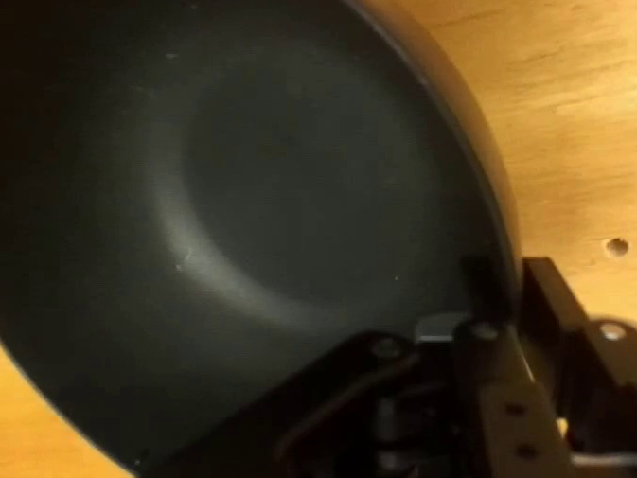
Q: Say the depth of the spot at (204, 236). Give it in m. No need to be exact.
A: about 0.24 m
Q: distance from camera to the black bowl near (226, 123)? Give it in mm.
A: about 214 mm
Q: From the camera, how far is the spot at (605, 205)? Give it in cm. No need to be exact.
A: about 29 cm
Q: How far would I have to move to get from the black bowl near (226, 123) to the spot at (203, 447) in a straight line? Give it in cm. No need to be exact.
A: about 13 cm
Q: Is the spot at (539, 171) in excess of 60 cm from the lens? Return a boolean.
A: false
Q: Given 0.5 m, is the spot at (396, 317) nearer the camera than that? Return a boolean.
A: true
